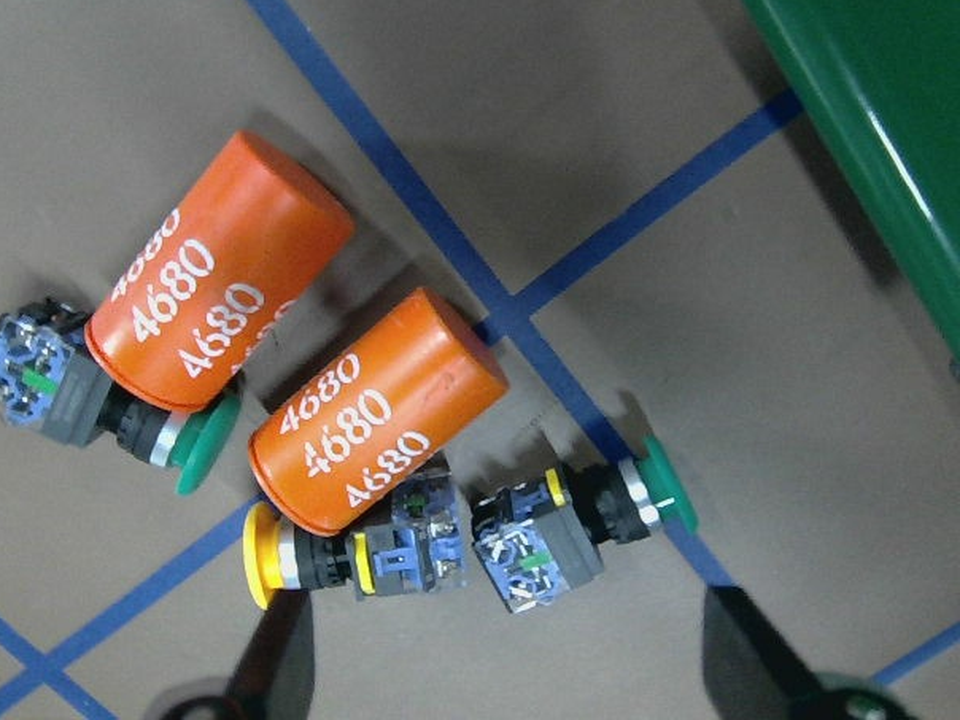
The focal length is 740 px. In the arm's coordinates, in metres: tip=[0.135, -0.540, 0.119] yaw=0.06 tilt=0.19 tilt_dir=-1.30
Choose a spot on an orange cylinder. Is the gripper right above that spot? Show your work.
Orange cylinder: at (255, 231)
Going straight down, the gripper lands at: (474, 400)
Gap right in the image ≈ -0.066 m
Gap up in the image ≈ 0.072 m
Image right, in the arm's axes = (cos(yaw), sin(yaw)) = (cos(0.06), sin(0.06)) = (0.998, 0.060)
Image up, in the arm's axes = (-sin(yaw), cos(yaw)) = (-0.060, 0.998)
Move = gap right · image right + gap up · image up = -0.066 · (0.998, 0.060) + 0.072 · (-0.060, 0.998) = (-0.070, 0.068) m
New position = tip + move = (0.135, -0.540) + (-0.070, 0.068) = (0.065, -0.472) m
Distance to move = √((-0.070)² + 0.068²) = 0.098 m
Lined up (within 0.02 m)? 0.098 ≥ 0.02, so no
